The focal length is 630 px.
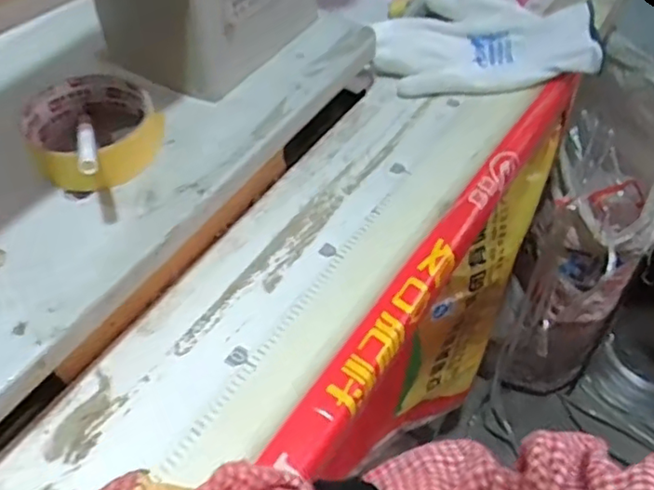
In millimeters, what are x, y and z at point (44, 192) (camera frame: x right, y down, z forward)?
(-180, -33, 408)

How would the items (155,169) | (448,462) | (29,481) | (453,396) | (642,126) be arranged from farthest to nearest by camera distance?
1. (453,396)
2. (642,126)
3. (155,169)
4. (29,481)
5. (448,462)

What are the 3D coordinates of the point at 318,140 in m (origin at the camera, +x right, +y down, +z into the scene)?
(-0.007, -0.086, 0.522)

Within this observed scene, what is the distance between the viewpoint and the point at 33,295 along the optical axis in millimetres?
350

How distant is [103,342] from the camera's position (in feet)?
1.274

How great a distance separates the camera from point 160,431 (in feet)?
1.169

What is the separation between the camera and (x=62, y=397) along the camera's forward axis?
36.9 centimetres

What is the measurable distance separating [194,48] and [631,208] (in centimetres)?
58.0

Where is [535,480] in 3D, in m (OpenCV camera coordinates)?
(0.069, 0.078, 0.209)

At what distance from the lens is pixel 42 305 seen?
0.345 m

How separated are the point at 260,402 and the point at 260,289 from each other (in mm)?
83

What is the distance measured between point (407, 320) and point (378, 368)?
0.041 m

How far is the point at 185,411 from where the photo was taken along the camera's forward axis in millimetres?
365

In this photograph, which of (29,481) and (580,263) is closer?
(29,481)

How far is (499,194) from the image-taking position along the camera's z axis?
48.6 cm

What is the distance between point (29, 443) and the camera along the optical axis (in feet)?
1.151

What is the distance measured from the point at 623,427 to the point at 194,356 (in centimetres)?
108.8

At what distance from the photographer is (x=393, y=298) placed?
0.413 m

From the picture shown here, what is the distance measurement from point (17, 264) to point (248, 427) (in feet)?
0.525

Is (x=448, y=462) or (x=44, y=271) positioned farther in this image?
(x=44, y=271)

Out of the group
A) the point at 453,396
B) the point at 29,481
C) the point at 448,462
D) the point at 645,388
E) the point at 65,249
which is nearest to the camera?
the point at 448,462

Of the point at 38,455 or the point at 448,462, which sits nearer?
the point at 448,462

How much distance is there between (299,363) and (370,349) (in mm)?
45
